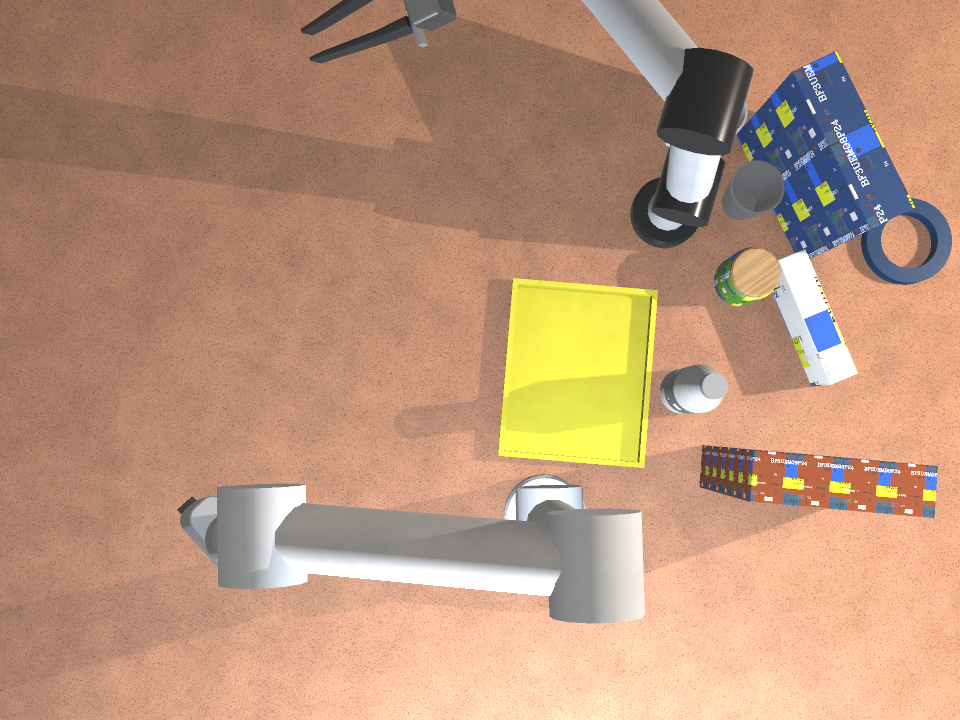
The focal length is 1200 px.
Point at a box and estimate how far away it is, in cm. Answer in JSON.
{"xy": [825, 158], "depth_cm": 135.9}
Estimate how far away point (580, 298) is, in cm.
161.7
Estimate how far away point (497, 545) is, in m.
1.03
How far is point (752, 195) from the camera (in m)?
1.62
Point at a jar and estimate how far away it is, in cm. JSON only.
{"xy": [747, 276], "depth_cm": 151.2}
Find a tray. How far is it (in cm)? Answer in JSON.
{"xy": [578, 373], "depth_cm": 161.1}
